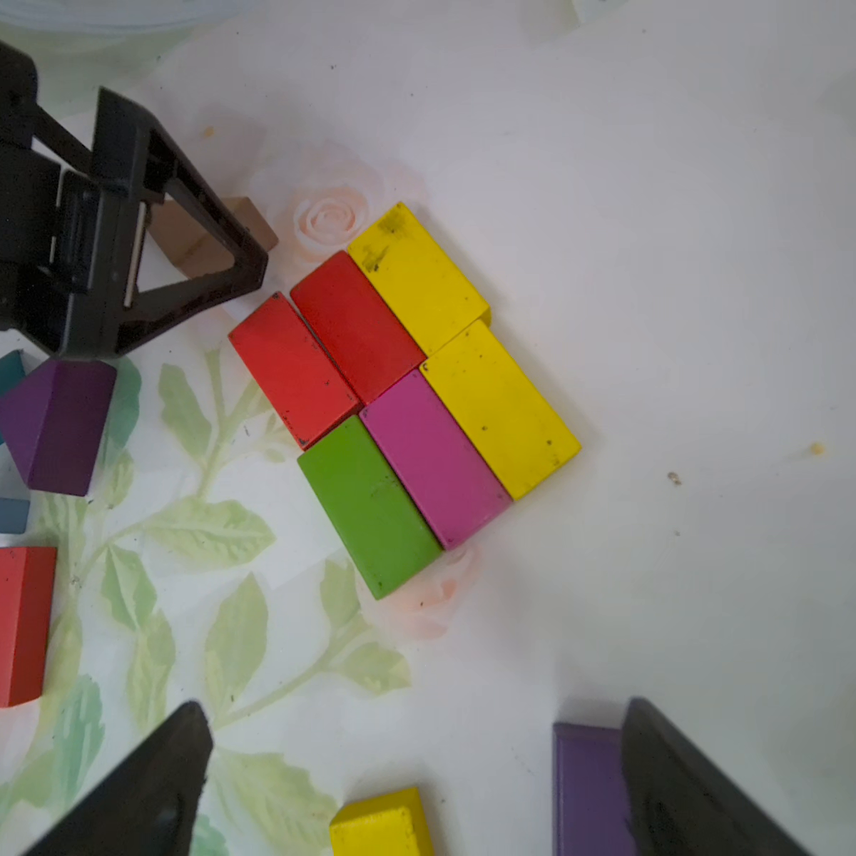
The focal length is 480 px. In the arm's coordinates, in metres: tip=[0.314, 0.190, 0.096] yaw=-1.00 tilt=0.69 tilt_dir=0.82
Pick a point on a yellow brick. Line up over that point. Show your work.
Yellow brick: at (375, 827)
Going straight down, the gripper lands at: (461, 643)
Gap right in the image: about -0.027 m
Gap up in the image: about -0.054 m
Image right, in the arm's axes = (cos(yaw), sin(yaw)) = (cos(-1.00), sin(-1.00)) = (0.540, -0.841)
Image up, in the arm's axes = (-sin(yaw), cos(yaw)) = (0.841, 0.540)
Move = gap right * image right + gap up * image up = -0.027 * (0.540, -0.841) + (-0.054) * (0.841, 0.540) = (-0.060, -0.006) m
New position = tip + move = (0.314, 0.190) + (-0.060, -0.006) = (0.254, 0.184) m
Length of the move = sqrt((-0.060)^2 + (-0.006)^2) = 0.060 m
Already lined up (within 0.02 m)? 0.060 >= 0.02, so no
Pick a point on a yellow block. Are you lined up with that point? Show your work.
Yellow block: at (432, 298)
Going straight down, the gripper lands at: (461, 643)
Gap right in the image: about -0.008 m
Gap up in the image: about 0.122 m
Image right, in the arm's axes = (cos(yaw), sin(yaw)) = (cos(-1.00), sin(-1.00)) = (0.540, -0.841)
Image up, in the arm's axes = (-sin(yaw), cos(yaw)) = (0.841, 0.540)
Move = gap right * image right + gap up * image up = -0.008 * (0.540, -0.841) + 0.122 * (0.841, 0.540) = (0.098, 0.073) m
New position = tip + move = (0.314, 0.190) + (0.098, 0.073) = (0.412, 0.263) m
Length of the move = sqrt(0.098^2 + 0.073^2) = 0.122 m
Lined up (within 0.02 m)? 0.122 >= 0.02, so no
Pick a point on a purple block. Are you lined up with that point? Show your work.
Purple block: at (456, 491)
Going straight down, the gripper lands at: (461, 643)
Gap right in the image: about 0.001 m
Gap up in the image: about 0.051 m
Image right, in the arm's axes = (cos(yaw), sin(yaw)) = (cos(-1.00), sin(-1.00)) = (0.540, -0.841)
Image up, in the arm's axes = (-sin(yaw), cos(yaw)) = (0.841, 0.540)
Move = gap right * image right + gap up * image up = 0.001 * (0.540, -0.841) + 0.051 * (0.841, 0.540) = (0.043, 0.027) m
New position = tip + move = (0.314, 0.190) + (0.043, 0.027) = (0.357, 0.217) m
Length of the move = sqrt(0.043^2 + 0.027^2) = 0.051 m
Lined up (within 0.02 m)? 0.051 >= 0.02, so no
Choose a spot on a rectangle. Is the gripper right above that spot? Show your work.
Rectangle: at (299, 379)
Going straight down, the gripper lands at: (461, 643)
Gap right in the image: about -0.063 m
Gap up in the image: about 0.094 m
Image right, in the arm's axes = (cos(yaw), sin(yaw)) = (cos(-1.00), sin(-1.00)) = (0.540, -0.841)
Image up, in the arm's axes = (-sin(yaw), cos(yaw)) = (0.841, 0.540)
Move = gap right * image right + gap up * image up = -0.063 * (0.540, -0.841) + 0.094 * (0.841, 0.540) = (0.045, 0.104) m
New position = tip + move = (0.314, 0.190) + (0.045, 0.104) = (0.359, 0.294) m
Length of the move = sqrt(0.045^2 + 0.104^2) = 0.113 m
Lined up (within 0.02 m)? 0.113 >= 0.02, so no
